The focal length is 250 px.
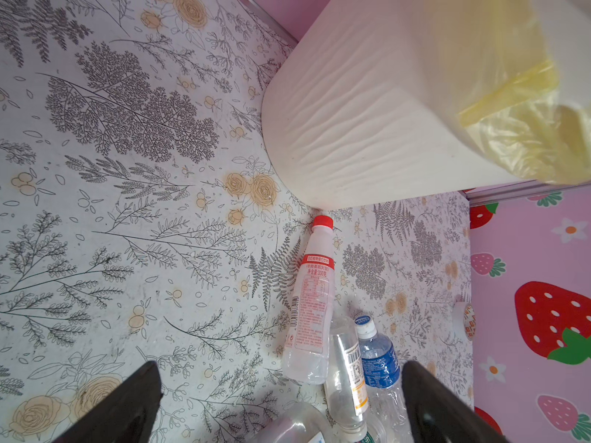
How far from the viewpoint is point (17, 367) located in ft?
0.579

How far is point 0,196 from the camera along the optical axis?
185 mm

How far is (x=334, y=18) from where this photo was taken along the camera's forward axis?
23.5 cm

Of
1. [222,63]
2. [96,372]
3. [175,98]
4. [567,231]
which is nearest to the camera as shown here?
[96,372]

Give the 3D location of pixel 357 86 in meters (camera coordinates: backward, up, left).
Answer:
(-0.219, 0.106, -0.052)

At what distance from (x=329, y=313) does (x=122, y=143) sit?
0.289 m

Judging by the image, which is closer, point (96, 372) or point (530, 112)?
point (530, 112)

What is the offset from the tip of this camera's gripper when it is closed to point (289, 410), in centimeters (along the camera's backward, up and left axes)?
(-21.2, -16.8, 0.3)

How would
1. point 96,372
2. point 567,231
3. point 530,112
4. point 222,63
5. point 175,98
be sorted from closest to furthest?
1. point 530,112
2. point 96,372
3. point 175,98
4. point 222,63
5. point 567,231

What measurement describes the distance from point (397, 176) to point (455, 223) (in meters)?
0.606

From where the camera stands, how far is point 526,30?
5.48 inches

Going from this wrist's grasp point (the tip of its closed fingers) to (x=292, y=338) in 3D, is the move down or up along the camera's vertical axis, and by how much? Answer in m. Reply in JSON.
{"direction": "down", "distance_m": 0.077}

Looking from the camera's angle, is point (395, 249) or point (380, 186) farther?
point (395, 249)

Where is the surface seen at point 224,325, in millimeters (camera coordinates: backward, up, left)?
(-281, -114, 84)

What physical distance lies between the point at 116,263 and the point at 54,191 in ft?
0.247

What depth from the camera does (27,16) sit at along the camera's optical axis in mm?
212

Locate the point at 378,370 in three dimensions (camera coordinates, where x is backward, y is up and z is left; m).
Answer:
(-0.362, -0.206, -0.121)

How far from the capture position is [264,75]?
1.200ft

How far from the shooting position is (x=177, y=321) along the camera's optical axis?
0.824 feet

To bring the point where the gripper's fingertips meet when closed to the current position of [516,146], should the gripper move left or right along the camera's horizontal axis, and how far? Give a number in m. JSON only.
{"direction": "right", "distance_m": 0.147}

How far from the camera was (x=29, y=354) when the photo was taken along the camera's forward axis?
182 mm

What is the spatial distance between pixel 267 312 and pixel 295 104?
0.240 meters

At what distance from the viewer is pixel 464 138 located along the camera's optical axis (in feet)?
0.619

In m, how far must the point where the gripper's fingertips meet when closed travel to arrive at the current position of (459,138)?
0.195

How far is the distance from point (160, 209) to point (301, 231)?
19.2cm

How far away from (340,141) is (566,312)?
788mm
